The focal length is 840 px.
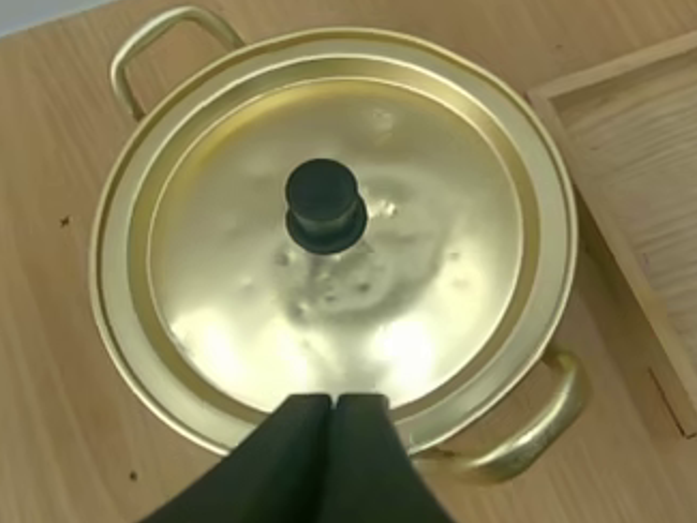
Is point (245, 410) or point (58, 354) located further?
point (58, 354)

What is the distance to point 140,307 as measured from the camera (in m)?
0.29

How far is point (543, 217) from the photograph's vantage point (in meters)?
0.28

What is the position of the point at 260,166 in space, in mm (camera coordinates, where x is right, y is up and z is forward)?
(-31, 35, 307)

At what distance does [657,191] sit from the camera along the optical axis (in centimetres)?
35.5

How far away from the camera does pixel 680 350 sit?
1.024ft

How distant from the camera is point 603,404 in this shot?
332 millimetres

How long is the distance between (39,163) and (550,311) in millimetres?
256

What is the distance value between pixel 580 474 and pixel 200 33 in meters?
0.28

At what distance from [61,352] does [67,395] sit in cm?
1.9

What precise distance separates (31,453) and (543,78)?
0.28 metres

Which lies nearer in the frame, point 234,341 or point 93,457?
point 234,341

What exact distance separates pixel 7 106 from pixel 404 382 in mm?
260

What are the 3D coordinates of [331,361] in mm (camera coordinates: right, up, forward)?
(-5, -32, 276)

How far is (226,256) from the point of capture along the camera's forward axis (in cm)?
29.4

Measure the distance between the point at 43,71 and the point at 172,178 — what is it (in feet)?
0.50

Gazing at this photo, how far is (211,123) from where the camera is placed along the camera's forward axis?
1.053 ft

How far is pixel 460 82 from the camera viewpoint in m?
0.31

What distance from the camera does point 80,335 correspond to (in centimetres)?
36.7

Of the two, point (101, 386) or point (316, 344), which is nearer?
point (316, 344)

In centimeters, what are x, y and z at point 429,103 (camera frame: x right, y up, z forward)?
(3.1, 6.0, 31.4)
